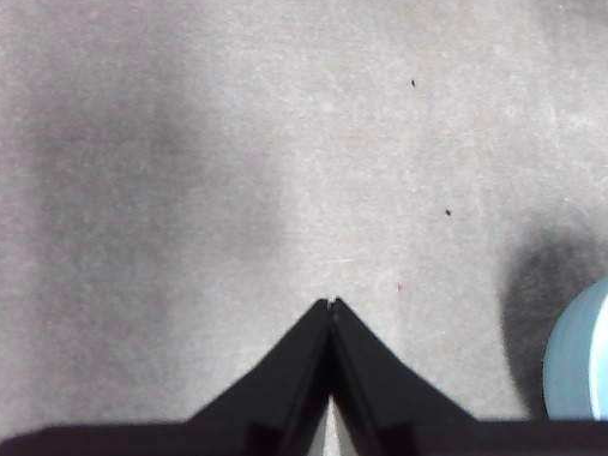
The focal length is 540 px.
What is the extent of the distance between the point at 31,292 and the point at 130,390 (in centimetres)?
5.1

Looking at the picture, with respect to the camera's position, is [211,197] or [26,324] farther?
[211,197]

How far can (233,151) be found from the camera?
0.245 metres

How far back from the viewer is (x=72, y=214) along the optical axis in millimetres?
218

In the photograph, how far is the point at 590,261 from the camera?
30.2 centimetres

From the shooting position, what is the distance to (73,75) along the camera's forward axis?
229 millimetres

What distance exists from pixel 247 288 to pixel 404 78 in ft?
0.458

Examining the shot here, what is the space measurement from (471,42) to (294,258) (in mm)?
168

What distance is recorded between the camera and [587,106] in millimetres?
326

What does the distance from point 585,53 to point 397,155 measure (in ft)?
0.533

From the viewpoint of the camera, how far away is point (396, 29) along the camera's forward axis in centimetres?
28.9

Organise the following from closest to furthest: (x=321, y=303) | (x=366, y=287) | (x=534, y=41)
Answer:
(x=321, y=303)
(x=366, y=287)
(x=534, y=41)

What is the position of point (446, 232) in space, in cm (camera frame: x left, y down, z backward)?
(-7.2, 0.2, -27.4)

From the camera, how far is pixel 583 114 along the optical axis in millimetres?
323

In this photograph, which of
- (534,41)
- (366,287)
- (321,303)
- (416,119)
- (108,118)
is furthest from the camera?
(534,41)

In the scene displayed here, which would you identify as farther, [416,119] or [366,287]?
[416,119]

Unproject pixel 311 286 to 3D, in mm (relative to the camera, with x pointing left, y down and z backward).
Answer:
(-3, 26, -244)

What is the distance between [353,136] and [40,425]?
6.97 inches

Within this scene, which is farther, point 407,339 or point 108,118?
point 407,339

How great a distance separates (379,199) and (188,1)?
12.9cm

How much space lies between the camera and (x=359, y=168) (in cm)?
26.4

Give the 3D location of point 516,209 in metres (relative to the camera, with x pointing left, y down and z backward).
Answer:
(-0.115, -0.010, -0.291)

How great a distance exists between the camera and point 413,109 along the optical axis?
0.925ft
